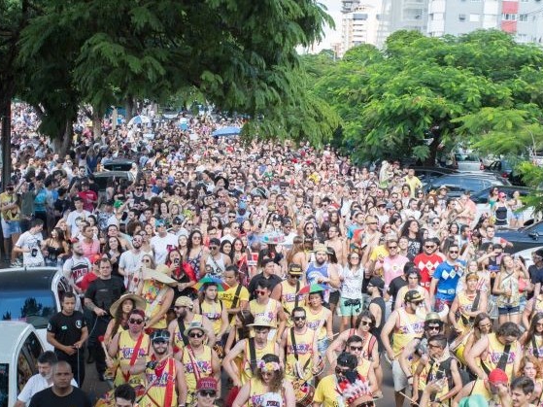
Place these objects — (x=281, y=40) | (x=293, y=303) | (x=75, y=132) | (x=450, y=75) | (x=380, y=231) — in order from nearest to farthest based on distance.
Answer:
(x=293, y=303), (x=281, y=40), (x=380, y=231), (x=450, y=75), (x=75, y=132)

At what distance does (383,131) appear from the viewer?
30418 millimetres

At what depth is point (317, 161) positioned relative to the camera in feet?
110

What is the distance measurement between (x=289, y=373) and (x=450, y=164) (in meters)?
30.8

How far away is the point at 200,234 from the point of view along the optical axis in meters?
13.2

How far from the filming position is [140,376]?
342 inches

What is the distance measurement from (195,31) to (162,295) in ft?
15.3

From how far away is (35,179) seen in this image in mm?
21245

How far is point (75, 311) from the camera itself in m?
9.82

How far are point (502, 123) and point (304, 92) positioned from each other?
30.1 ft

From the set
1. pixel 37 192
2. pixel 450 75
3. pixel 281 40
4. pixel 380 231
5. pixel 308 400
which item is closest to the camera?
pixel 308 400

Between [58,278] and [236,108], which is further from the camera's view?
[236,108]

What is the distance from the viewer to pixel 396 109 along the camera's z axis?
1154 inches

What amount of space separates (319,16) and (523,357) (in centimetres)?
708

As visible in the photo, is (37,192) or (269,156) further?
(269,156)

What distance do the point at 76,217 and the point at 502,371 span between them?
32.4 feet

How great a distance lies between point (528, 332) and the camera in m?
9.21

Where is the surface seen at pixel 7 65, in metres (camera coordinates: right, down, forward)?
(-4.79, -2.51, 17.06)

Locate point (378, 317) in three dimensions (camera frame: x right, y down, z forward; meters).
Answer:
(1.20, 1.27, 10.24)

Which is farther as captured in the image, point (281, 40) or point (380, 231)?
point (380, 231)

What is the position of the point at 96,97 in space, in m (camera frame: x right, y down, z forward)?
(-2.40, -1.45, 12.80)

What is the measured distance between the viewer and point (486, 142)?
20991 millimetres

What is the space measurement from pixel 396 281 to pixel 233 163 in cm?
2035
